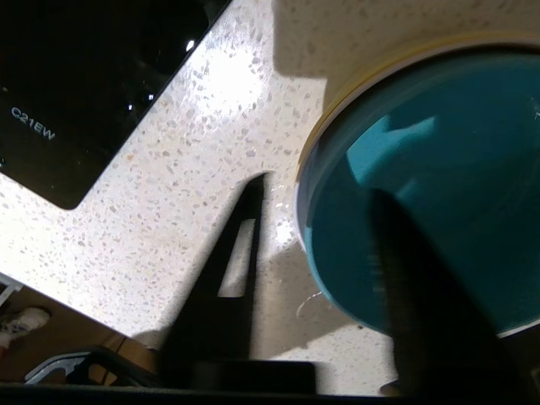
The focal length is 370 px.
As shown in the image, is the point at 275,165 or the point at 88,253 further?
the point at 88,253

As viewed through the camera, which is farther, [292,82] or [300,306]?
[300,306]

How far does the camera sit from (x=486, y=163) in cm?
15.0

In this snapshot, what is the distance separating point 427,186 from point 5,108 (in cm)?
20.3

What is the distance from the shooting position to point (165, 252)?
0.775 ft

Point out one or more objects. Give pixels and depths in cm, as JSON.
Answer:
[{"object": "black cooktop", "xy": [36, 84], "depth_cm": 17.5}]

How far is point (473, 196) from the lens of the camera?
0.515ft

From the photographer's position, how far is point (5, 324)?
1.506 meters

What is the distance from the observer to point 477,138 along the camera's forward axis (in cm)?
14.5

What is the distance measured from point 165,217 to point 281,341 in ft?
0.417

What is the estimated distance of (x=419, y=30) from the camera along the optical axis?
0.494 feet

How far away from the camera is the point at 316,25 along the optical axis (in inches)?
6.00

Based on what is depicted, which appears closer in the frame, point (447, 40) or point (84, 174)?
point (447, 40)

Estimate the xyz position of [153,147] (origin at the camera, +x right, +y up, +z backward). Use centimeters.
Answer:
(-6.0, 2.9, -19.2)

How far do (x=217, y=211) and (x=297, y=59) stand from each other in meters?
0.094

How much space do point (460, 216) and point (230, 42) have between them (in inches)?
4.99

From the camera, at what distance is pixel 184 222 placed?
21.9cm

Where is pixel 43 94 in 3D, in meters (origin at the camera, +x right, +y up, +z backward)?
(-0.107, 0.051, -0.178)
